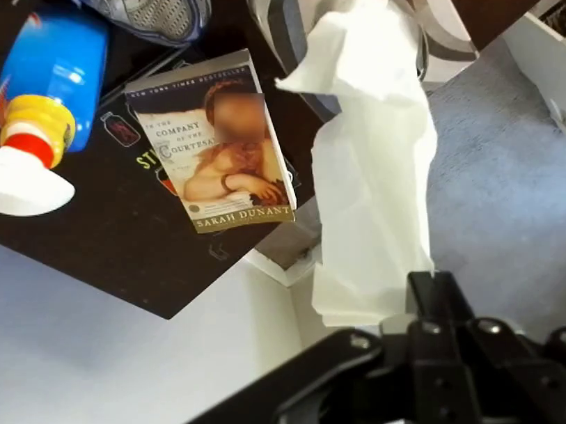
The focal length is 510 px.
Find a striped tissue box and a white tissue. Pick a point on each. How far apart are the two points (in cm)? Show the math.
Striped tissue box: pixel (450, 42), depth ~ 33.8 cm
White tissue: pixel (373, 193), depth ~ 18.7 cm
Difference across the image ~ 13.0 cm
Depth difference = 33.8 - 18.7 = 15.1 cm
Straight-line distance = sqrt(difference across the image**2 + depth difference**2) = sqrt(13.0**2 + 15.1**2) = 19.9 cm
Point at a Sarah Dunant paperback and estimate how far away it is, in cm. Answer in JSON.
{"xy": [213, 157], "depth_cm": 58.3}
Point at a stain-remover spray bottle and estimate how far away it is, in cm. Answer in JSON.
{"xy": [67, 70], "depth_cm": 43.1}
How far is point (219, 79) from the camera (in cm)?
52.3
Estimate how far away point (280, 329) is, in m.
1.616
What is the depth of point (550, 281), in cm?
232.0
